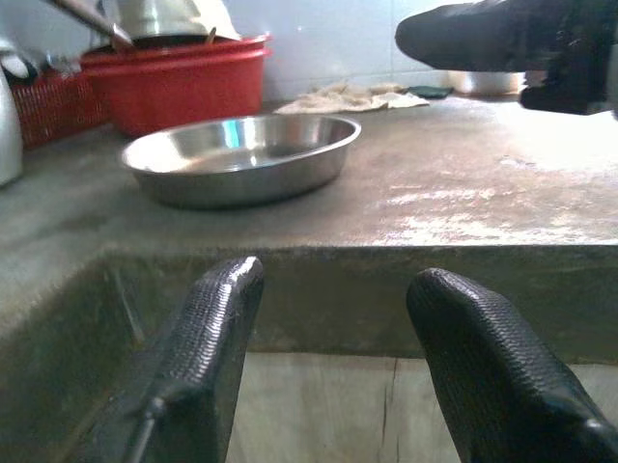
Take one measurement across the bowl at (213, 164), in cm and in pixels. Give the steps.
True size: about 14.3 cm
Edge pixels: (133, 173), (346, 150)
Apparent size = sqrt((346 - 133)^2 + (173 - 150)^2) = 214 px
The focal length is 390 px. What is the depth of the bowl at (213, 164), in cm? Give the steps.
Distance from the camera = focal length * true size / apparent size = 390 * 14.3 / 214 = 26.1 cm
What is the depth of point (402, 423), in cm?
28.8
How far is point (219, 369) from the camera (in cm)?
6.3
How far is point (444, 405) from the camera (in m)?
0.08
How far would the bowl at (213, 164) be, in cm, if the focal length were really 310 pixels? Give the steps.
Distance from the camera = focal length * true size / apparent size = 310 * 14.3 / 214 = 20.7 cm
